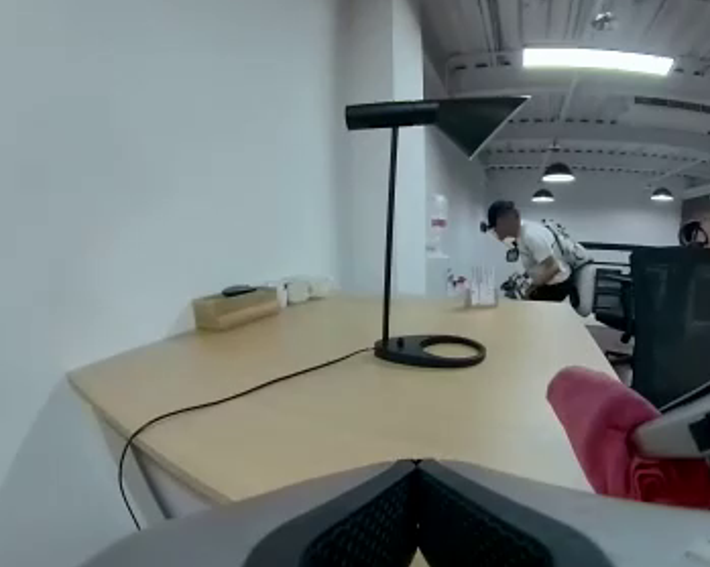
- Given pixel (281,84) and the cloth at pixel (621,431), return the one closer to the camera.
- the cloth at pixel (621,431)
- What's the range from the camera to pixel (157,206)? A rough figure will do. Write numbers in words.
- seventy-seven centimetres
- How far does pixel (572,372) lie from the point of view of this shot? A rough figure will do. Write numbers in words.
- twenty-one centimetres
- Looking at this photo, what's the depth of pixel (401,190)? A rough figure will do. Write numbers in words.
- one hundred fifty-six centimetres
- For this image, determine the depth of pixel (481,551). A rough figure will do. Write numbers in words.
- six centimetres
